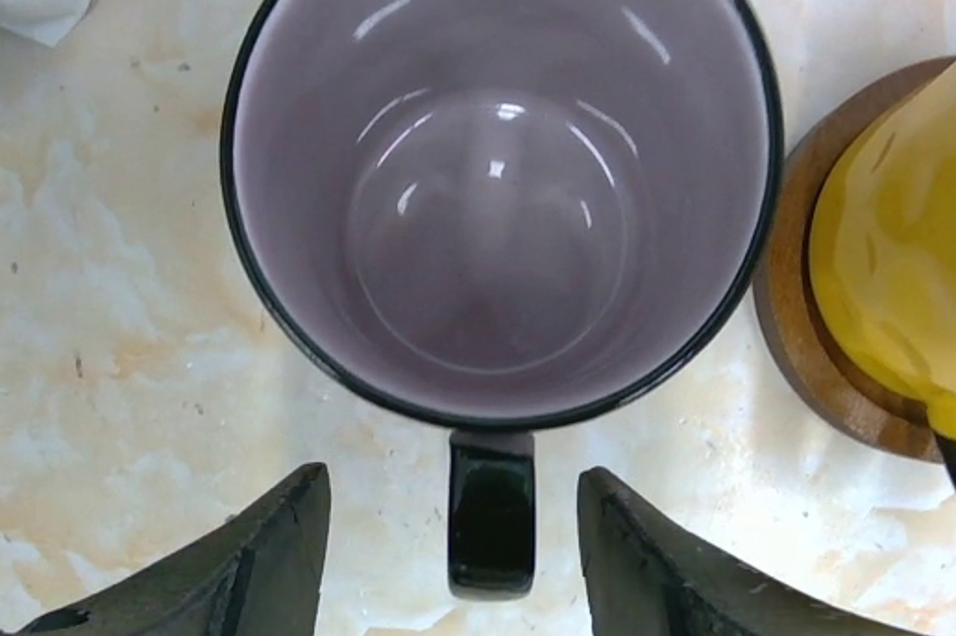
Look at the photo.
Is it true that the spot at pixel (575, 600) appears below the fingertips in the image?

yes

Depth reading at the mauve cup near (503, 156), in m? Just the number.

0.196

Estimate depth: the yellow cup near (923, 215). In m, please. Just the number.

0.138

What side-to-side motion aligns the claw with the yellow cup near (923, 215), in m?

right 0.090

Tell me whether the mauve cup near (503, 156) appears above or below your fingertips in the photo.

above

